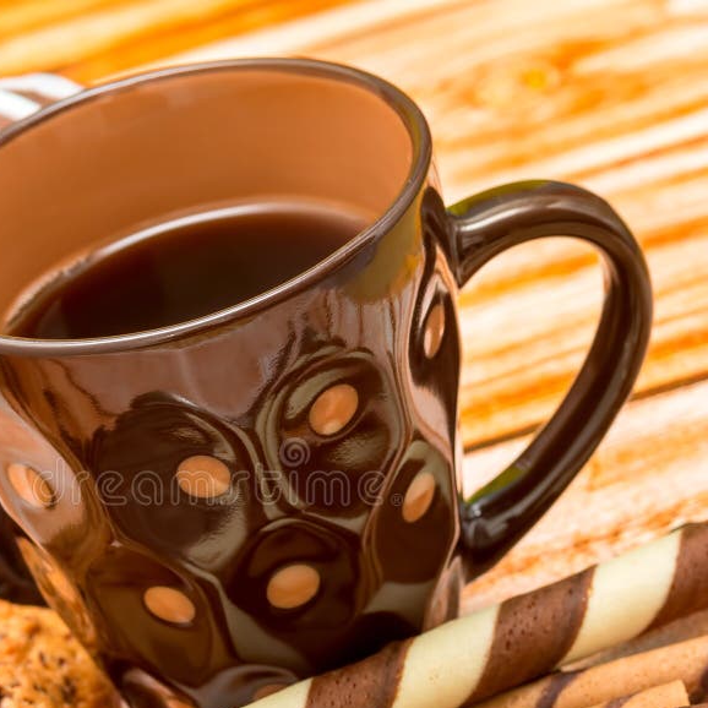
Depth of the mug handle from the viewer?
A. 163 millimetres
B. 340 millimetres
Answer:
B.
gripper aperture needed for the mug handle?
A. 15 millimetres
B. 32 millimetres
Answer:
B.
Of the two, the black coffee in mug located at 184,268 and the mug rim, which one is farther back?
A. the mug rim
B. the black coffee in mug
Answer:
B.
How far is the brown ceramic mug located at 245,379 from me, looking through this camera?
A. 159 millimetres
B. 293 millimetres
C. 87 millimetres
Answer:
B.
